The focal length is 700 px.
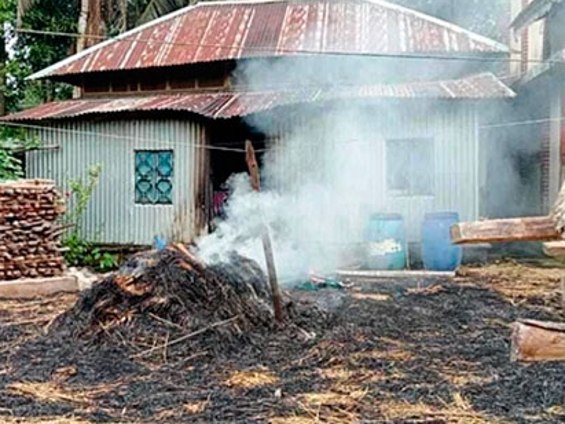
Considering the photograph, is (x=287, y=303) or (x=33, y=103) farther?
(x=33, y=103)

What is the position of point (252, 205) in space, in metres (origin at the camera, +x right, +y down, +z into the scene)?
(-0.44, -0.09, 10.13)

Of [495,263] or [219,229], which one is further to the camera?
[495,263]

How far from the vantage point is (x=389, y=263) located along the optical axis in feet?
37.1

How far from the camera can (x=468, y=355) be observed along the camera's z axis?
243 inches

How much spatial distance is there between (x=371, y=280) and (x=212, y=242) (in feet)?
10.5

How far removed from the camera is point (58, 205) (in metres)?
10.5

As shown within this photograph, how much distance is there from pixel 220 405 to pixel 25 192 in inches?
250

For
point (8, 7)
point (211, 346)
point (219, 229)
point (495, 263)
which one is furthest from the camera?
point (8, 7)

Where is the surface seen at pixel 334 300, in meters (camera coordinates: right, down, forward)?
(0.62, 1.08, 8.59)

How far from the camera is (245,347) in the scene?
621 centimetres

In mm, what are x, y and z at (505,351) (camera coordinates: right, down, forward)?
(1899, 1204, 6261)

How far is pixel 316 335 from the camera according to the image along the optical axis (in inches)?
265

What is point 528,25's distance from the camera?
14488 mm

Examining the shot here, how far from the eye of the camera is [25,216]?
9.89 metres

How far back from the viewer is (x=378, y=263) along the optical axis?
446 inches

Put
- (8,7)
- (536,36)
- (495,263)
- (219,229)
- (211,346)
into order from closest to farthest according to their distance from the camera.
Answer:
1. (211,346)
2. (219,229)
3. (495,263)
4. (536,36)
5. (8,7)

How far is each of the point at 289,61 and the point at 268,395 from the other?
372 inches

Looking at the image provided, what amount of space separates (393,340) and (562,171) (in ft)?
25.1

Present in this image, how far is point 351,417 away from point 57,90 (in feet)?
60.0

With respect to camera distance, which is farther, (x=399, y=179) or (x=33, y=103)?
(x=33, y=103)

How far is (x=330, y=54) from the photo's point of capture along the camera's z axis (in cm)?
1229

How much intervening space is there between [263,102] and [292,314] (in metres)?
5.77
